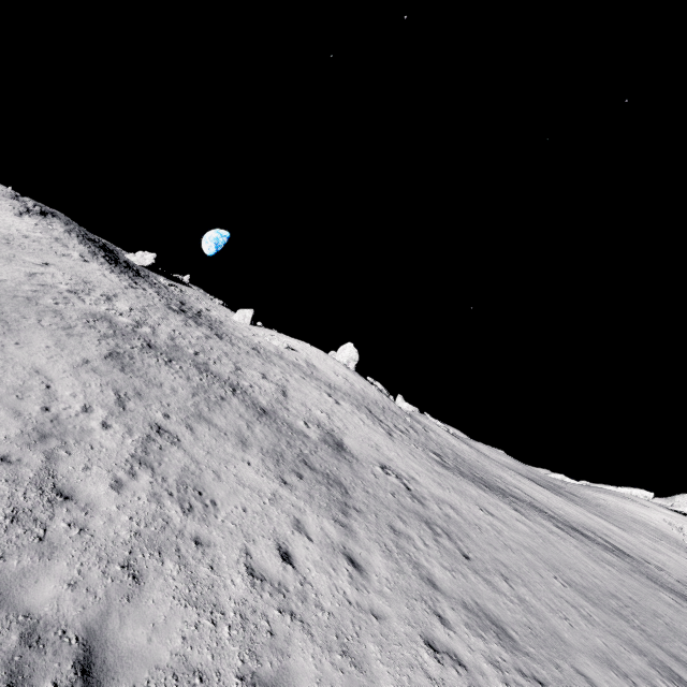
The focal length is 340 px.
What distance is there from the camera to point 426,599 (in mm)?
8742

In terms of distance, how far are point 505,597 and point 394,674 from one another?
6.15m

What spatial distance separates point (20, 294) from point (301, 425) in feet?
47.8

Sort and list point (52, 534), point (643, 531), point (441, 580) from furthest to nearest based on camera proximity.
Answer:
point (643, 531) > point (441, 580) > point (52, 534)

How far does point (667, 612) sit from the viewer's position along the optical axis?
15852 millimetres

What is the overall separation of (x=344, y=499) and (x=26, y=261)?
25.1 metres

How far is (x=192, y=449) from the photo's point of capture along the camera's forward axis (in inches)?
415

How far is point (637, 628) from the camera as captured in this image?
12.7 meters

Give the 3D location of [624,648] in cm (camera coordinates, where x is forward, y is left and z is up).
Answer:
(1084, -886, -964)

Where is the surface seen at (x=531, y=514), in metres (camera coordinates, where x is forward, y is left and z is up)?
(22.05, -12.09, -10.99)

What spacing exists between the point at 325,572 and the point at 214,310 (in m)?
43.4

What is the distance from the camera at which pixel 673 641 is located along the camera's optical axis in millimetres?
13094

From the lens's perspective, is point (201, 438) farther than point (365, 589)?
Yes

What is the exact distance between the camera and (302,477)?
39.6 ft

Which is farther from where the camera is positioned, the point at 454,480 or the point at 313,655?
the point at 454,480

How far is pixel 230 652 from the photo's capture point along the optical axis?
5.31 m

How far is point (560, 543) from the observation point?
18.6 m

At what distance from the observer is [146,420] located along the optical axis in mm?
10914

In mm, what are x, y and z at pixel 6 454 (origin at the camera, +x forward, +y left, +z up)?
(6965, 6823, -2253)

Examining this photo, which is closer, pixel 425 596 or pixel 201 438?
pixel 425 596

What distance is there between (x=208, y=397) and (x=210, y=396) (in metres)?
0.23

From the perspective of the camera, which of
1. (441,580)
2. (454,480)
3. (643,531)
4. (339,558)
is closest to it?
(339,558)

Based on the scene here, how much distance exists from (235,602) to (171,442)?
5524mm
